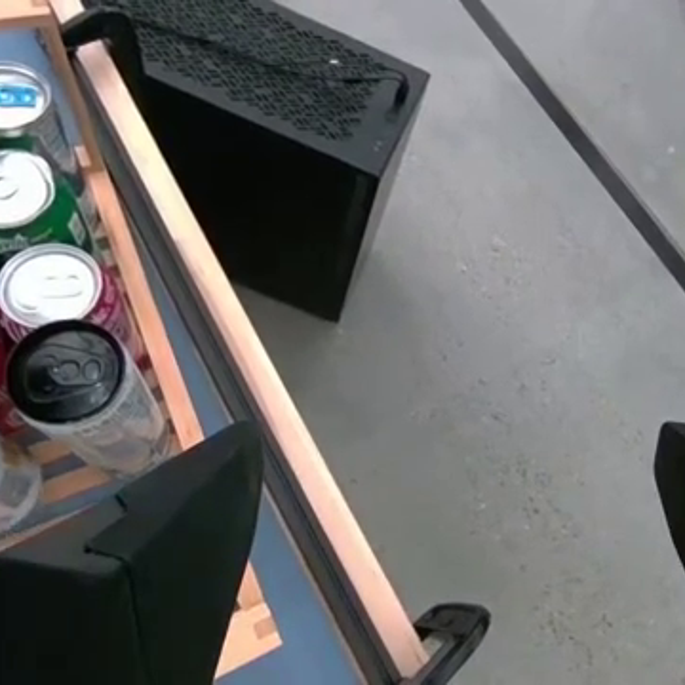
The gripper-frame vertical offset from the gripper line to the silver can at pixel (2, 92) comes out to 6.9 centimeters up.
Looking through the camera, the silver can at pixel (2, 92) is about 36.8 centimeters away.
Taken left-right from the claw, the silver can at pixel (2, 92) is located 25.5 centimeters to the left.
